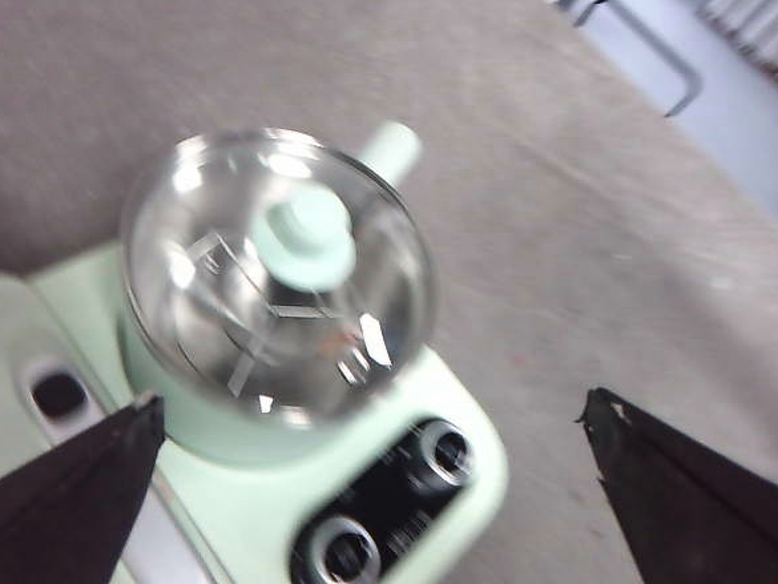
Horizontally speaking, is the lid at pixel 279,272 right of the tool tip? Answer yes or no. no
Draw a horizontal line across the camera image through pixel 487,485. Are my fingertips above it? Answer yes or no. yes
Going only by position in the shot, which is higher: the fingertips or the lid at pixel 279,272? the lid at pixel 279,272
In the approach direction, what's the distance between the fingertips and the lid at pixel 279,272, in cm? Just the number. 15.2
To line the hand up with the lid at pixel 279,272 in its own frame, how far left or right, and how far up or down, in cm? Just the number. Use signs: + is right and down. (-4.5, 2.8)
